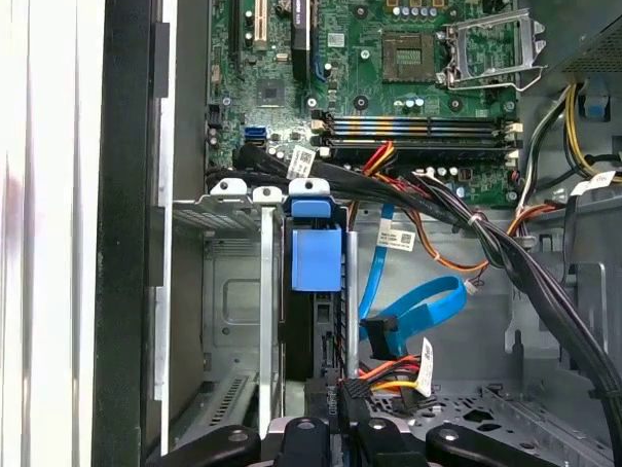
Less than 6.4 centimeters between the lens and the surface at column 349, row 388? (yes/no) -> no
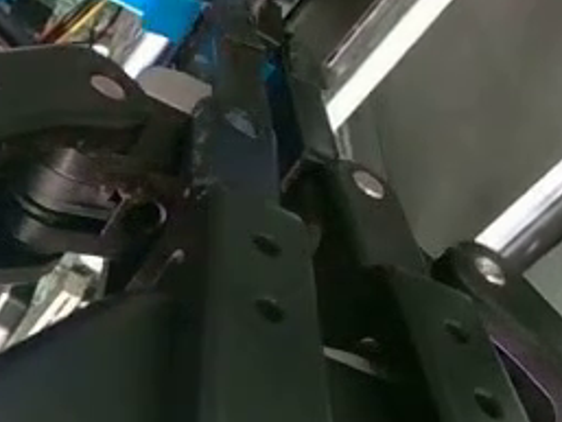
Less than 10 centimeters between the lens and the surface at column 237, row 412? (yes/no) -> yes
